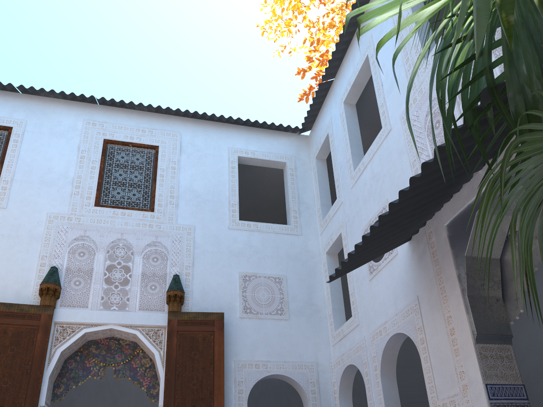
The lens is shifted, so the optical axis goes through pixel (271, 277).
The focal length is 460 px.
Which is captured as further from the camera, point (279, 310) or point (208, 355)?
point (279, 310)

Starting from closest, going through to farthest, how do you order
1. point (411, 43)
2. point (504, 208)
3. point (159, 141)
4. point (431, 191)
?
point (504, 208) < point (431, 191) < point (411, 43) < point (159, 141)

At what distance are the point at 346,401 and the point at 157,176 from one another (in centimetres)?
336

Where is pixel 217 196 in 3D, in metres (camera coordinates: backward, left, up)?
(-5.63, 0.66, 0.97)

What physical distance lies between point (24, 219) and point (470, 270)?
172 inches

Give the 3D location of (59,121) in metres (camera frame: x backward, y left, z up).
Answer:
(-5.53, 2.53, 1.85)

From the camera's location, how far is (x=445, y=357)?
10.3ft

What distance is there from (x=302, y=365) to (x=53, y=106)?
427 cm

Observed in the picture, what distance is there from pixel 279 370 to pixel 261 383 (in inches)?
92.6

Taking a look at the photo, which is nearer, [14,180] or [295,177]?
[14,180]

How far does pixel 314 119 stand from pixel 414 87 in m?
2.69

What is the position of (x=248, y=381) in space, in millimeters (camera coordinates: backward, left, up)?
(-4735, 235, -1065)

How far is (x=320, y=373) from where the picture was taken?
4968 mm

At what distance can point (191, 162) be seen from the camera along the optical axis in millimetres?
5748

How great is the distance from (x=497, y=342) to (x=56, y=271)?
4.01m

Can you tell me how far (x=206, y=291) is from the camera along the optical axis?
5053mm

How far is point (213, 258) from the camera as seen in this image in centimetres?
525

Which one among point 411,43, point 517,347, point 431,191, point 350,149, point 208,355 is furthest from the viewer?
point 517,347

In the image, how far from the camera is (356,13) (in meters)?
1.70

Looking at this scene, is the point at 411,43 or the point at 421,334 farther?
the point at 411,43

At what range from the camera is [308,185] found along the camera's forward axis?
19.9 ft

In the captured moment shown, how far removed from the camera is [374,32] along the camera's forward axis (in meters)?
4.57

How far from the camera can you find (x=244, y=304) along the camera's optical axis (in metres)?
5.09
